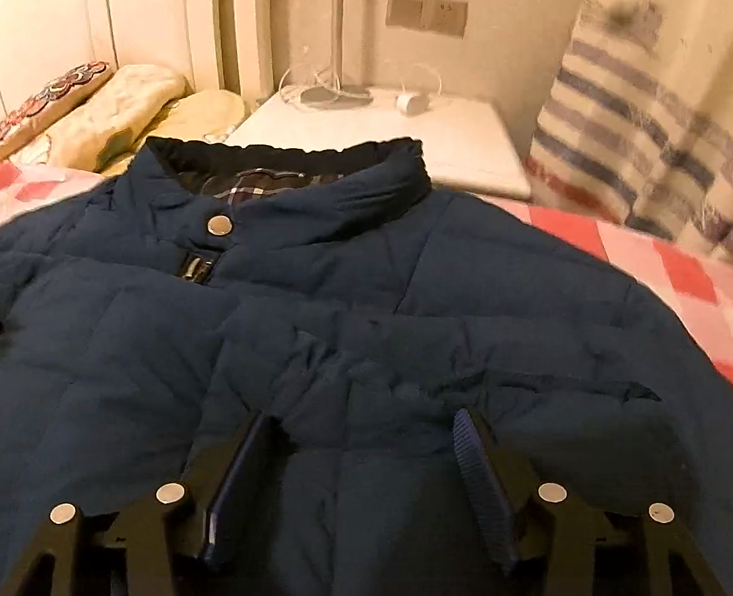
The camera sees pixel (629,54) at a depth of 397 millimeters.
Pixel (229,50) is more remote from the camera than pixel (543,468) by 640 millimeters.
Pixel (379,468) appears at a camera distance of 103 millimeters.
Between pixel (229,50) and pixel (231,370), the distance is 908 millimeters.
